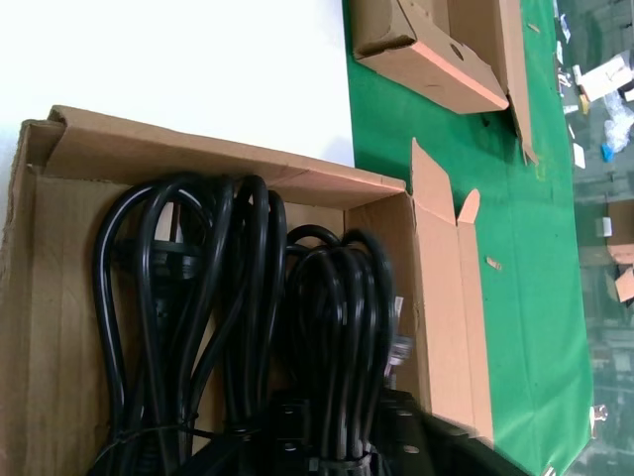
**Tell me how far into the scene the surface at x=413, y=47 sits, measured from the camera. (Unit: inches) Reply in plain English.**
The distance from the camera to the surface at x=413, y=47 is 10.6 inches.

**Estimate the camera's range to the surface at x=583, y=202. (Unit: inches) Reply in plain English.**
The surface at x=583, y=202 is at a depth of 125.7 inches.

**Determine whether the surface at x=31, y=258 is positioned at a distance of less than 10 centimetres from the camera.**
nope

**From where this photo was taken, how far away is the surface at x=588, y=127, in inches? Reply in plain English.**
From the lens, the surface at x=588, y=127 is about 133.5 inches away.

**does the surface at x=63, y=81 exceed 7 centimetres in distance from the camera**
yep

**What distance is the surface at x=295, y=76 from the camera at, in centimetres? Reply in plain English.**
Relative to the camera, the surface at x=295, y=76 sits at a depth of 25.1 centimetres.

